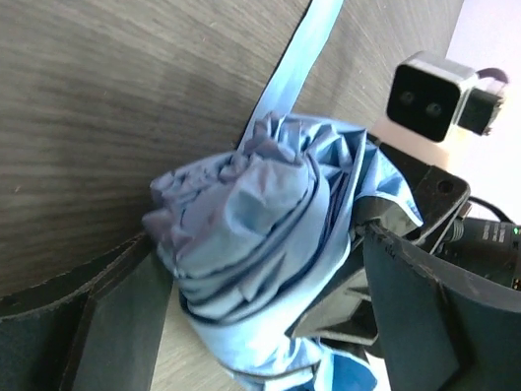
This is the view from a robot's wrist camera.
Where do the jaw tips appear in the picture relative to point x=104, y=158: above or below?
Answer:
below
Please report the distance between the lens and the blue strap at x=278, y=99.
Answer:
7.9 in
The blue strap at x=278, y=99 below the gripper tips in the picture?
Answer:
no
